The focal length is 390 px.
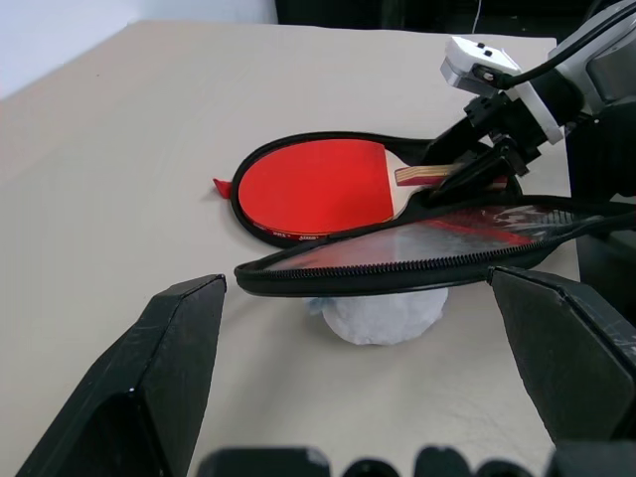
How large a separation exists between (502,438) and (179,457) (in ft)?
0.641

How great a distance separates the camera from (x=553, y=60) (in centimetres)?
25.0

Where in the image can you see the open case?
[418,252]

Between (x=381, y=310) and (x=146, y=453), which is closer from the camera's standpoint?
(x=146, y=453)

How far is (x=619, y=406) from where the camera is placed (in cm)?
6.0

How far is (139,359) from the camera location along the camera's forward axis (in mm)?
63

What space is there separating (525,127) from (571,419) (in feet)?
0.843

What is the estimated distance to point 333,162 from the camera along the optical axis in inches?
14.66

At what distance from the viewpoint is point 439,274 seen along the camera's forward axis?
148mm

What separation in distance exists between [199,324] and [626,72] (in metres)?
0.293

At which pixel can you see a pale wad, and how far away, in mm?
(383, 316), 224 mm

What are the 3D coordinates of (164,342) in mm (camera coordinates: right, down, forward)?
(-26, 17, 67)

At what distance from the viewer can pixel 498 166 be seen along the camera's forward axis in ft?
0.944

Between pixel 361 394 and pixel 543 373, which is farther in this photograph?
pixel 361 394

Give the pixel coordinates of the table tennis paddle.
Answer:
(312,189)

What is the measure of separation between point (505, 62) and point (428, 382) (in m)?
0.217

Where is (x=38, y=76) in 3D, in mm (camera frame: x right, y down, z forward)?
(-441, -260, 608)

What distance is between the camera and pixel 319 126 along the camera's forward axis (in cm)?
42.5

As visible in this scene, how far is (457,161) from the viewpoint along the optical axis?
0.336 metres

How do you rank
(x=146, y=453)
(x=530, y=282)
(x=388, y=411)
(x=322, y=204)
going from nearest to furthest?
(x=146, y=453) → (x=530, y=282) → (x=388, y=411) → (x=322, y=204)
